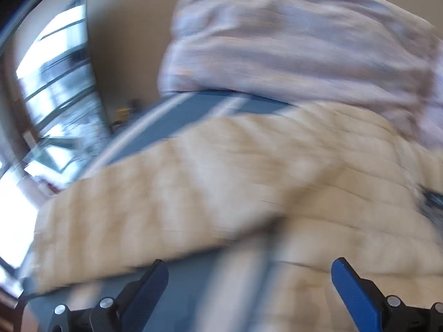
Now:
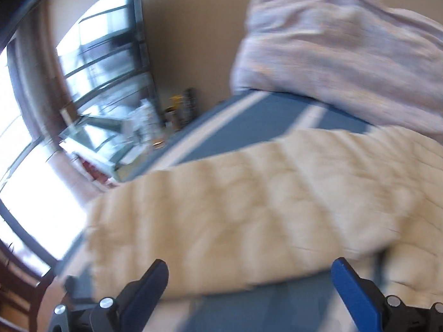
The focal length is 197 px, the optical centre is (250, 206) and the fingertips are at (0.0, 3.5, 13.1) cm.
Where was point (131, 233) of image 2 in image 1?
[58, 233]
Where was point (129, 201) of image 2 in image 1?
[58, 208]
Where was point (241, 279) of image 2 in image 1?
[120, 263]
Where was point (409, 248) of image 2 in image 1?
[309, 223]
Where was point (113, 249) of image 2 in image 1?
[46, 248]
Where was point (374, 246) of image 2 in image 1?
[249, 222]
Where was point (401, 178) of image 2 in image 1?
[308, 149]
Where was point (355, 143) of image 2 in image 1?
[255, 123]
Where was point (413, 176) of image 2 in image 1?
[329, 146]
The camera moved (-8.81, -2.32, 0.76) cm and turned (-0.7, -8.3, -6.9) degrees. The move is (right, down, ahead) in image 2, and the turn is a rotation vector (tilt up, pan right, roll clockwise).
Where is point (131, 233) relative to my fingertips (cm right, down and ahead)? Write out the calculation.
Same point in image 1: (58, 233)
Lens distortion: too large to triangulate
Estimated depth ≈ 17.2 cm
Right of the camera ≈ -12.1 cm
Down from the camera ≈ 2.8 cm
From the fingertips = (right, down, depth) − fingertips = (-12.1, 2.8, 17.2) − (0.0, 3.5, 13.1) = (-12.1, -0.7, 4.1) cm
Between the fingers? no
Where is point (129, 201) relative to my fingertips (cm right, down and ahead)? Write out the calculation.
Same point in image 1: (58, 208)
Lens distortion: too large to triangulate
Estimated depth ≈ 19.4 cm
Right of the camera ≈ -13.9 cm
Down from the camera ≈ -0.5 cm
From the fingertips = (right, down, depth) − fingertips = (-13.9, -0.5, 19.4) − (0.0, 3.5, 13.1) = (-13.9, -4.0, 6.3) cm
Between the fingers? no
